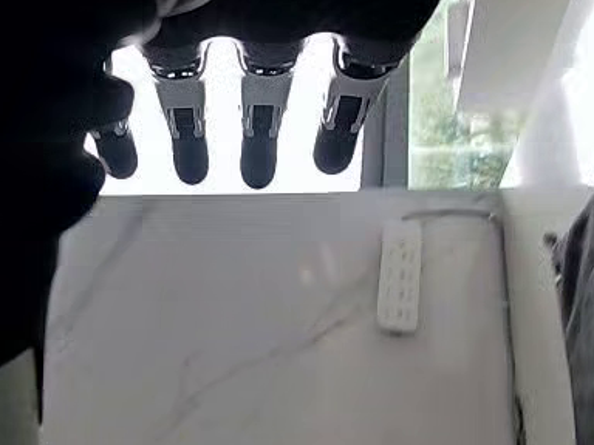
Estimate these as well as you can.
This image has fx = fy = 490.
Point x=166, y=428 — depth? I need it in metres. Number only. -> 0.870
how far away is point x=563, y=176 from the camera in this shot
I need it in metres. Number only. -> 0.666
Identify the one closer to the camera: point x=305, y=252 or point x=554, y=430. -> point x=554, y=430
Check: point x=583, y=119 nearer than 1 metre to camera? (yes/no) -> yes
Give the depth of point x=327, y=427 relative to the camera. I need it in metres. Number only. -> 0.852
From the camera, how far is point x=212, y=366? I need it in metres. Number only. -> 0.914
